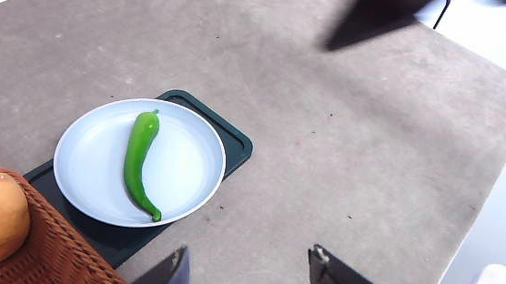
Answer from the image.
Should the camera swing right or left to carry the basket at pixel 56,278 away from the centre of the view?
Right
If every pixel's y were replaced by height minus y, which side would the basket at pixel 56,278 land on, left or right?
Left
